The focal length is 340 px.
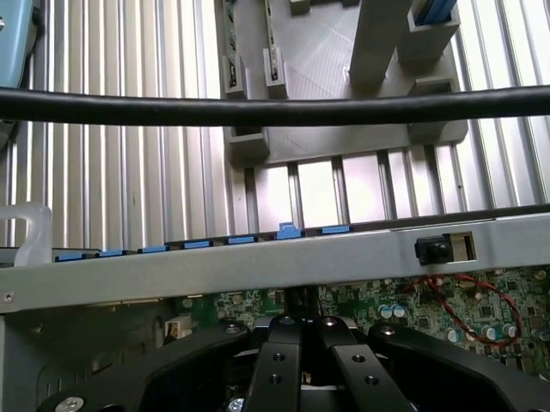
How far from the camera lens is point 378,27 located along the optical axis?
0.738 feet

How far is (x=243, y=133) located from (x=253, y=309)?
0.146 metres

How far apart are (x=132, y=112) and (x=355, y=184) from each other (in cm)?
22.5

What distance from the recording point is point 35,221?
0.564ft

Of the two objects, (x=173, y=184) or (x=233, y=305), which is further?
(x=173, y=184)

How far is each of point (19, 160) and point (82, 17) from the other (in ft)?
0.531

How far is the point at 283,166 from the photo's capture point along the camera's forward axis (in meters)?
0.303

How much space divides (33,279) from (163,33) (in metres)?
0.289

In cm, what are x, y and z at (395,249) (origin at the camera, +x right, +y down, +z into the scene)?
(4.2, 1.4, 11.8)

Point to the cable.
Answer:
(275, 107)

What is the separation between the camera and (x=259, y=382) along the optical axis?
0.257ft

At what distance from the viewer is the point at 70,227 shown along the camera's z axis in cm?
31.7

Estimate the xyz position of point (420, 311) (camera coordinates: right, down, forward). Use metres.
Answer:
(0.110, 0.077, 0.254)

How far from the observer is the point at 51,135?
0.334 meters

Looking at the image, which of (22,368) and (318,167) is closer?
(22,368)

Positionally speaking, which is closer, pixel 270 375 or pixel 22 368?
pixel 270 375

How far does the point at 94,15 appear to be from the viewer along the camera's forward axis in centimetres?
34.9

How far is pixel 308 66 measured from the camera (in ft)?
1.006
